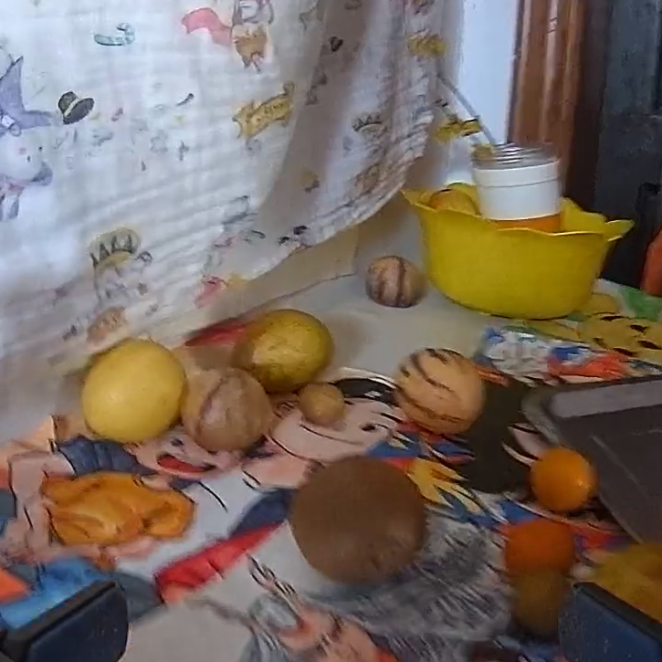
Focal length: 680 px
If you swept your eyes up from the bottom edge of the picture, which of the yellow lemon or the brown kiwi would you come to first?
the brown kiwi
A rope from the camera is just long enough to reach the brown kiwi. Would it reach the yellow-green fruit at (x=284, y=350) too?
no
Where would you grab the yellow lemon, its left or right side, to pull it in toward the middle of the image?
right
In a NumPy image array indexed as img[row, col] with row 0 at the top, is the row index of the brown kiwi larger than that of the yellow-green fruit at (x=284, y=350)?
yes
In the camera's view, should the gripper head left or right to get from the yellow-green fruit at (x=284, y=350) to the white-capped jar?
right
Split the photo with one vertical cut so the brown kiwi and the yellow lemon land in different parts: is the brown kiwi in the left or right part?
right
